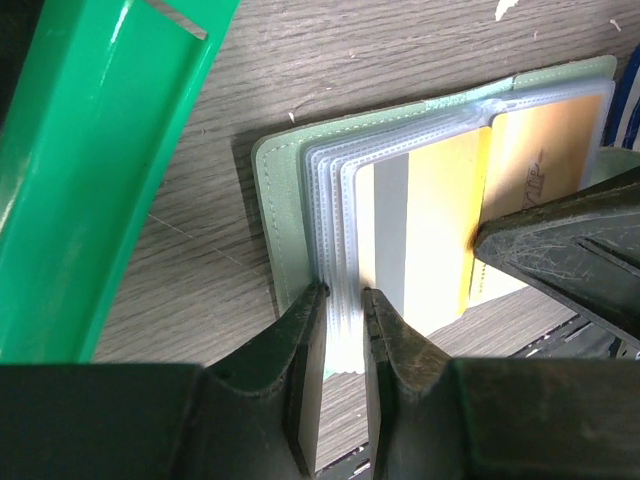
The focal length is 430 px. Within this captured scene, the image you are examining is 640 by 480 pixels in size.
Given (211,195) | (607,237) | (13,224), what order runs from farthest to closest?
(607,237), (211,195), (13,224)

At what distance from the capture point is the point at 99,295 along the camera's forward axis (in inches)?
3.38

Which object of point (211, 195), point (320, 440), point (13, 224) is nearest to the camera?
point (13, 224)

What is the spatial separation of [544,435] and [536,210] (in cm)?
14.6

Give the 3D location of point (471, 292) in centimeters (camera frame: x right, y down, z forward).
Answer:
(6.4, 2.2, 17.8)

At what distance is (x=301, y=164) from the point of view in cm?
12.7

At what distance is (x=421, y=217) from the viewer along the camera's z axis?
0.146 metres

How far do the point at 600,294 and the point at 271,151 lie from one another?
131 millimetres

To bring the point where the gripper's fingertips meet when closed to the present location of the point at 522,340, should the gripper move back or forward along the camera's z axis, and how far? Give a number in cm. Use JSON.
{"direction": "forward", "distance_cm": 9.8}

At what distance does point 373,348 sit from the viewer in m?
0.090

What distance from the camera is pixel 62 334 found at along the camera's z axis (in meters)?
0.084

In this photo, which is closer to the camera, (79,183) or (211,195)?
(79,183)

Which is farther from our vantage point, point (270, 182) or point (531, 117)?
point (531, 117)

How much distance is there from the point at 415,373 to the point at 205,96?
0.270 ft

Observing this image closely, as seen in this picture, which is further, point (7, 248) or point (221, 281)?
point (221, 281)

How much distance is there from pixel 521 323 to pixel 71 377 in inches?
9.69

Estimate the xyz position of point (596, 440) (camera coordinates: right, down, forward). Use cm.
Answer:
(2.0, 1.4, 2.9)

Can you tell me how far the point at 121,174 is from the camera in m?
0.077

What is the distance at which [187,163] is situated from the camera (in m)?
0.115

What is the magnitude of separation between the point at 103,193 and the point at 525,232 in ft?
0.439

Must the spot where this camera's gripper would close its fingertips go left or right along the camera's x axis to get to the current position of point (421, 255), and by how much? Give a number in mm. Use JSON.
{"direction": "right", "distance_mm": 29}

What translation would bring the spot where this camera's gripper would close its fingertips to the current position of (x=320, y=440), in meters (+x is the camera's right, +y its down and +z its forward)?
(-0.007, 0.074, 0.051)

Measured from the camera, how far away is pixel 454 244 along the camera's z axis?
0.160 metres

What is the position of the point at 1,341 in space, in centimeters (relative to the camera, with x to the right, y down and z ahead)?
(-5.2, 1.7, 7.4)

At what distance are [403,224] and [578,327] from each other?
0.207m

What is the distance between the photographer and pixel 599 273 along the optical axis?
15.1 cm

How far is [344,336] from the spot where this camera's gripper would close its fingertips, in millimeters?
19
